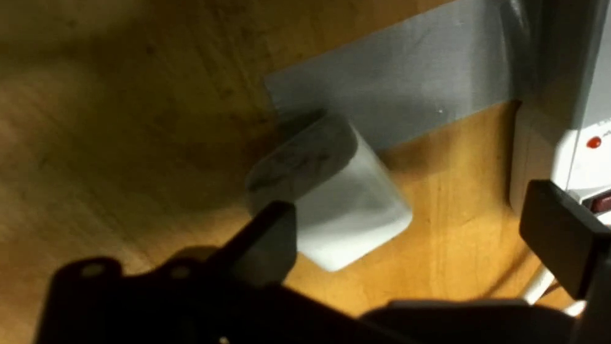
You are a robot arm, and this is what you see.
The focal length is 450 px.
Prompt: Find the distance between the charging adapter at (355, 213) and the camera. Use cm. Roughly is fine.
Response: ~15 centimetres

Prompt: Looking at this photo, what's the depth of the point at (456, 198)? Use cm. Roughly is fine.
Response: ~20 centimetres

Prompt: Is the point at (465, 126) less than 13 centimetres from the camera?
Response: nope

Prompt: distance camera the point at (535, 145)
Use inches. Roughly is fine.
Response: ~7 inches

